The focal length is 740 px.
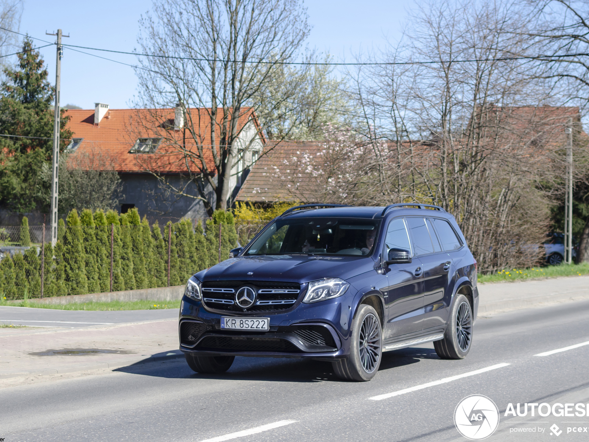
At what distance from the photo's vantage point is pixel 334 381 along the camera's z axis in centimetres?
772

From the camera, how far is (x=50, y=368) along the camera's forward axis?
824 centimetres

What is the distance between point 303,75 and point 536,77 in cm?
1591

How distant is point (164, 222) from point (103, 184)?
4.58m

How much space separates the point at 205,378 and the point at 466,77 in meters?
15.1

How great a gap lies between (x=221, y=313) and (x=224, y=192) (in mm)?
30171

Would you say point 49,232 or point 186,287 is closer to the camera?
point 186,287

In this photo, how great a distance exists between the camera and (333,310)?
709 centimetres

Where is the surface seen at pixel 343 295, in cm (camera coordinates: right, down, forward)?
(47, 73, 720)

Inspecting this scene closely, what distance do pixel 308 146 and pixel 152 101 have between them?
27.4 feet

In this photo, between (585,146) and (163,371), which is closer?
(163,371)

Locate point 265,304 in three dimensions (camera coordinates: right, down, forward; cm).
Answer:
(-28, 82, 719)

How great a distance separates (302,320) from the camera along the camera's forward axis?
705cm

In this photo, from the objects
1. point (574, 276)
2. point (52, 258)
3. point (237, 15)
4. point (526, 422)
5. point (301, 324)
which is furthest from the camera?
point (237, 15)

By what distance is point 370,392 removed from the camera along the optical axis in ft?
23.4

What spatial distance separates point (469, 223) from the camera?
21982 millimetres

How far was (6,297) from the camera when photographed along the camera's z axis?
18.1 meters

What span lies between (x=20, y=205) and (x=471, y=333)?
45805 millimetres

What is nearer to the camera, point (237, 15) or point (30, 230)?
point (237, 15)

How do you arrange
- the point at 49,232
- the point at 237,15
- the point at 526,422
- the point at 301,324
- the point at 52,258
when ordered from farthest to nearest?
the point at 49,232 > the point at 237,15 > the point at 52,258 > the point at 301,324 > the point at 526,422

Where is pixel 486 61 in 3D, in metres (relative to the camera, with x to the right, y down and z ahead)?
(5.42, -4.49, 20.87)

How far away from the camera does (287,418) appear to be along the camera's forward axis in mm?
5996

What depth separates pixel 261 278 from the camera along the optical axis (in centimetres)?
722
